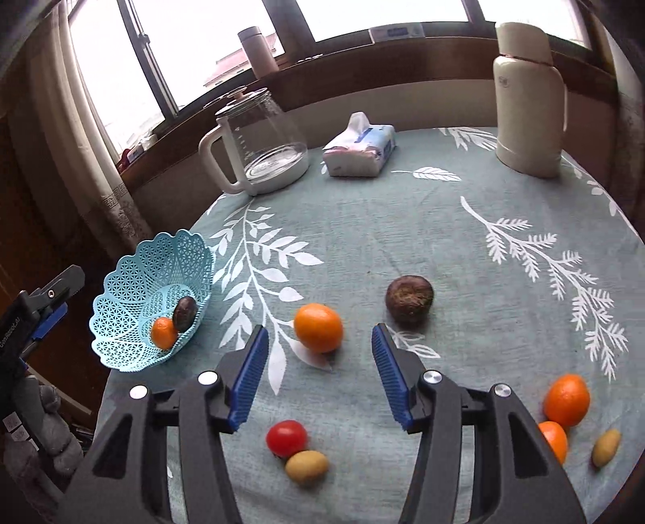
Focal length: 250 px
1. Okay, so there's the basket at 169,268. Is the orange at 317,323 closer to the camera than that, or farther?
closer
2. Moving the basket at 169,268 so it sits at the tomato at 287,437: farther from the camera, or closer to the camera?
closer
3. which way does the basket at 169,268 need to move to get to the tomato at 287,437? left or right?
right
4. Given the orange at 317,323, is the basket at 169,268 left or right of it in the image?
left
